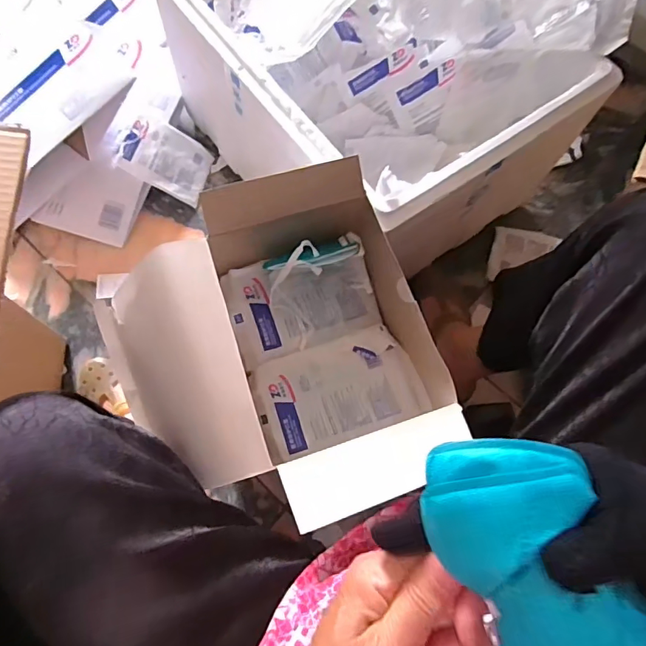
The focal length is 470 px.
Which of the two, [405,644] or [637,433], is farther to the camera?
[637,433]

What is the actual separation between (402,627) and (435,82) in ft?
2.243

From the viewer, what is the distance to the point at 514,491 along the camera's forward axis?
193 millimetres

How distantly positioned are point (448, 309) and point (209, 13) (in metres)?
0.578

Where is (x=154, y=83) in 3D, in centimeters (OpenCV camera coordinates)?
(-34.4, -47.7, 94.5)

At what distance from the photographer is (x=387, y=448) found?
440mm

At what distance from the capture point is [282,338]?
56.8cm

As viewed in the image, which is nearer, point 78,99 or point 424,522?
point 424,522

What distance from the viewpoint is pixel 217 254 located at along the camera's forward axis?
513 mm

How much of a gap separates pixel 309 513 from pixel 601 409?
0.248 m

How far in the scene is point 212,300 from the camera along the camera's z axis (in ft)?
1.594

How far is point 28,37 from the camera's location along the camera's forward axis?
923mm

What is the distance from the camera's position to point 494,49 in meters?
0.675

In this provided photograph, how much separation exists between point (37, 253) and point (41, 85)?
0.297 m

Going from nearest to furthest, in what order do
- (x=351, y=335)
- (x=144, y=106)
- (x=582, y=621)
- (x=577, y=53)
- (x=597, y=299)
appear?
(x=582, y=621)
(x=597, y=299)
(x=351, y=335)
(x=577, y=53)
(x=144, y=106)

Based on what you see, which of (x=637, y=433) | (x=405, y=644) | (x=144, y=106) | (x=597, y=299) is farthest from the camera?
(x=144, y=106)

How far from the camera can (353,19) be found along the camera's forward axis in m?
0.677

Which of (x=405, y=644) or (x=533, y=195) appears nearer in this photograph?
(x=405, y=644)

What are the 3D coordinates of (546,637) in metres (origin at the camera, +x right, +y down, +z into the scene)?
(0.089, 0.127, 0.190)

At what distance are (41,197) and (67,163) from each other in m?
0.082

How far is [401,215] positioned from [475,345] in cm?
21.3

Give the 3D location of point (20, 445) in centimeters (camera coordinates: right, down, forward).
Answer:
(-19.7, 8.1, 28.8)

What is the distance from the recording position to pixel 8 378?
24.04 inches
